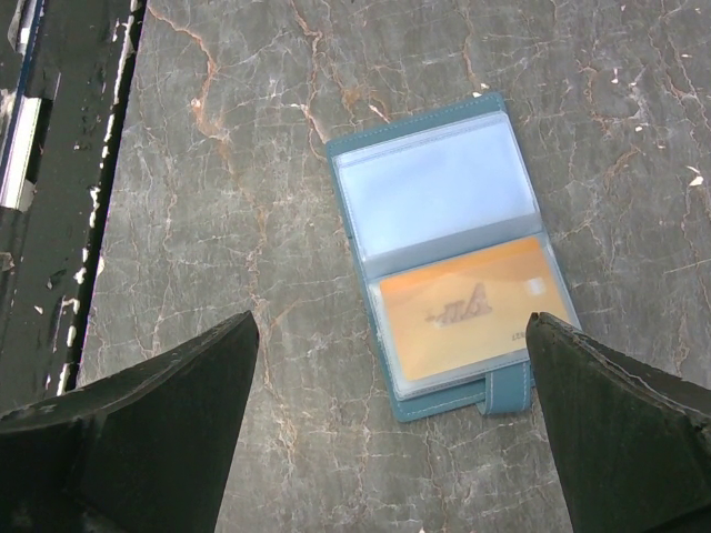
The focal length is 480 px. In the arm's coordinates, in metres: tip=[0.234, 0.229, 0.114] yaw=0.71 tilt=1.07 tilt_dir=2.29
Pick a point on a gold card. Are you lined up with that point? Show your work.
Gold card: pixel (461, 304)
Spot straight below the gripper: (396, 334)
Error right in the image ≈ 0.033 m
Error up in the image ≈ 0.015 m
Image right, in the arm's axes = (cos(yaw), sin(yaw)) = (cos(0.71), sin(0.71)) = (0.758, 0.652)
Image up, in the arm's axes = (-sin(yaw), cos(yaw)) = (-0.652, 0.758)
Move = error right × image right + error up × image up = 0.033 × (0.758, 0.652) + 0.015 × (-0.652, 0.758) = (0.015, 0.033) m
Goal = tip + move = (0.234, 0.229) + (0.015, 0.033) = (0.249, 0.262) m
Distance to move = √(0.015² + 0.033²) = 0.036 m
Lined up (within 0.02 m)? 0.036 ≥ 0.02, so no
